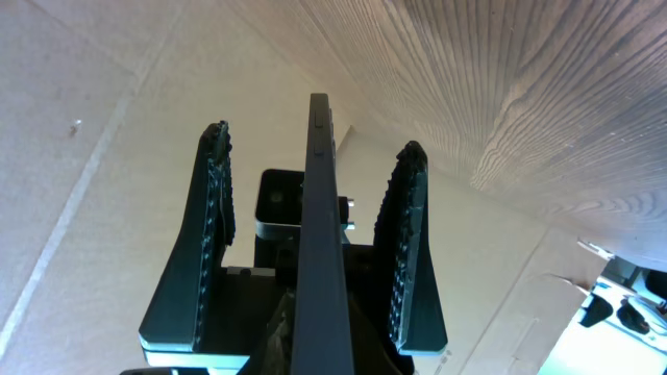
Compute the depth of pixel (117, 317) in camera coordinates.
~57.7 cm
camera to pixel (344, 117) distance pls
~89.6 cm
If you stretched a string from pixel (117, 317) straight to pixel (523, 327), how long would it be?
~99.6 cm
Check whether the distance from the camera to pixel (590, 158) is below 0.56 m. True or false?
True
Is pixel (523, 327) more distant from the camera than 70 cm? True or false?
True
